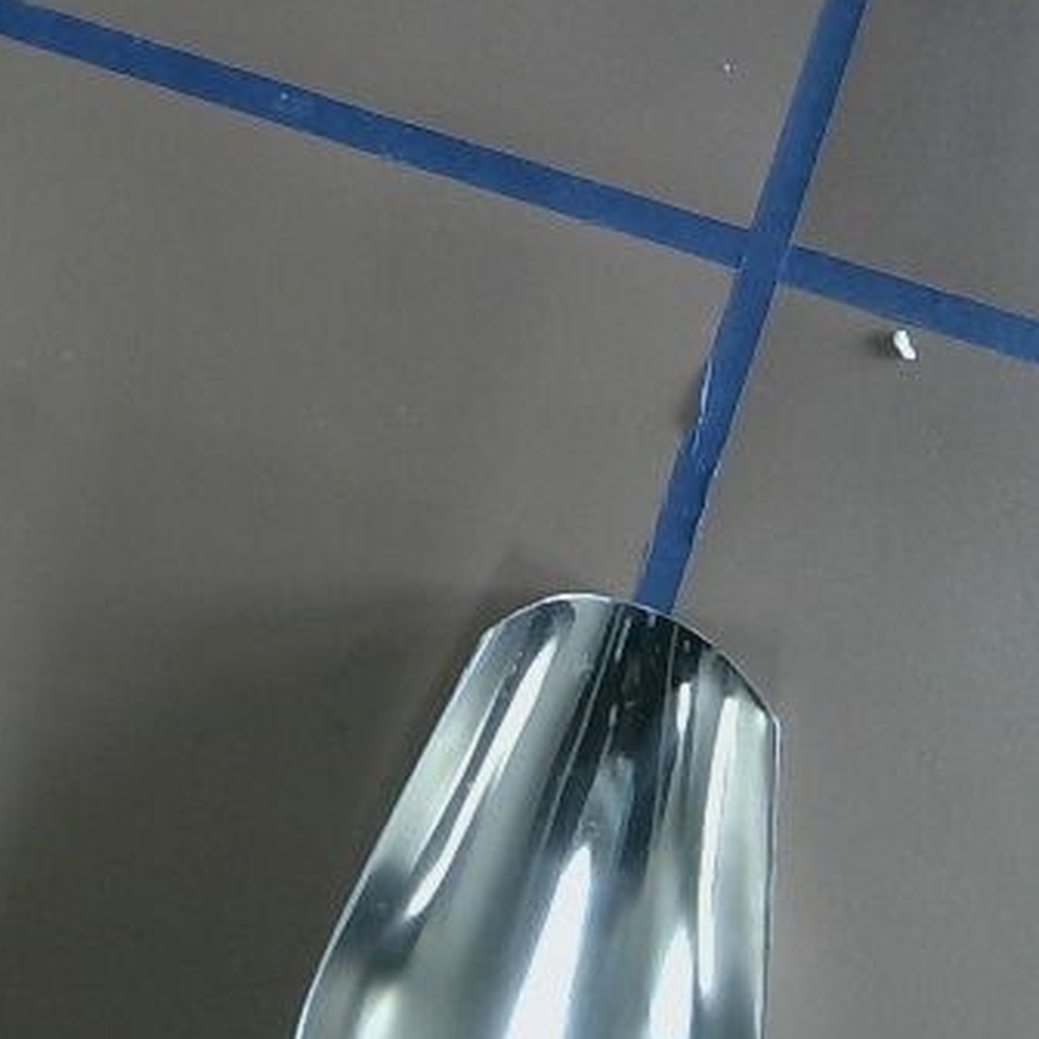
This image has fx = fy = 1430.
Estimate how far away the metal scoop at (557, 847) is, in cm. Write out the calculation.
Real span ~ 9.0 cm
Edge pixels: (378, 847), (771, 847)
Span in pixels = 771 - 378 = 393 px
Depth = focal length * real span / span in pixels = 1430 * 9.0 / 393 = 32.7 cm
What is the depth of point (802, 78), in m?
0.348
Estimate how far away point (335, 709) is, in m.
0.341
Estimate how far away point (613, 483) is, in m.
0.343
